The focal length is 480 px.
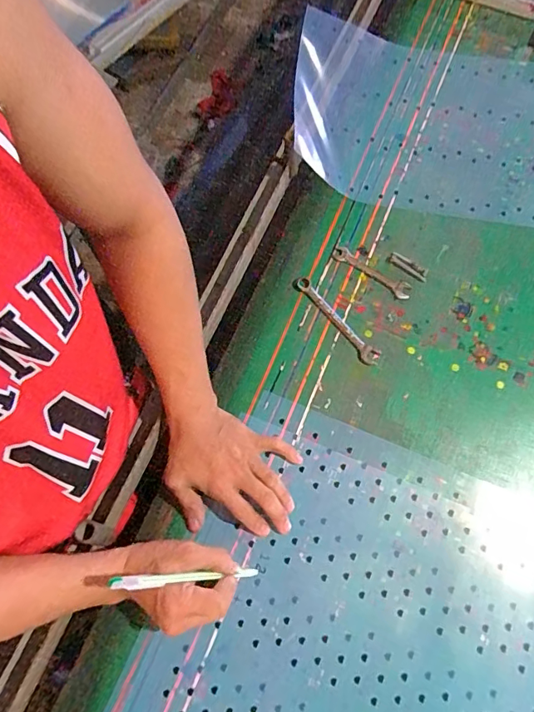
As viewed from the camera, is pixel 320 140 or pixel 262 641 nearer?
pixel 262 641

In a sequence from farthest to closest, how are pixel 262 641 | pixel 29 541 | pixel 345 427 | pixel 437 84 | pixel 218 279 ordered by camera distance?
pixel 437 84, pixel 218 279, pixel 345 427, pixel 262 641, pixel 29 541

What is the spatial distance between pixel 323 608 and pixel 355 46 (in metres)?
0.78

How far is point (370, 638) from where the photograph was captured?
1.624ft

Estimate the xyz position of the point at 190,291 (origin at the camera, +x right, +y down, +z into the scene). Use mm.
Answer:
(-77, -64, 478)

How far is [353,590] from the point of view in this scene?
0.51 m

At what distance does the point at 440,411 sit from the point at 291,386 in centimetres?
18.2

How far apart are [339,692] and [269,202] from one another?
0.59 metres

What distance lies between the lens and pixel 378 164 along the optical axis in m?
0.70

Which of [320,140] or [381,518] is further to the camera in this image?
[320,140]

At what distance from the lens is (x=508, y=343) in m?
0.60

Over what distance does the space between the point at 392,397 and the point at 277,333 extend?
0.539ft

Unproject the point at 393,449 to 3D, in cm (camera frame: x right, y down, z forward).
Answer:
(14.8, 11.0, 56.2)

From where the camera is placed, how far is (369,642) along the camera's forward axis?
1.620 feet

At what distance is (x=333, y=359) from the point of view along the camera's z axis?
59.9cm

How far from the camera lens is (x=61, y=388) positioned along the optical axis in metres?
0.36

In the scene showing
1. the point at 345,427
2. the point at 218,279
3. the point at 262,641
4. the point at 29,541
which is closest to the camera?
the point at 29,541

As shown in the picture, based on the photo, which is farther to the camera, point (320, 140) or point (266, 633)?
point (320, 140)

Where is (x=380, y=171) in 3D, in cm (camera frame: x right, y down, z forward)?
(16.5, -26.7, 69.3)

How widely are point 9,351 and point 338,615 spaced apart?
0.42 meters

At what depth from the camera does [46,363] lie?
327 mm

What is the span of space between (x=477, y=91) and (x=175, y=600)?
81.8 cm

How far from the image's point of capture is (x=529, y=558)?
1.713 ft
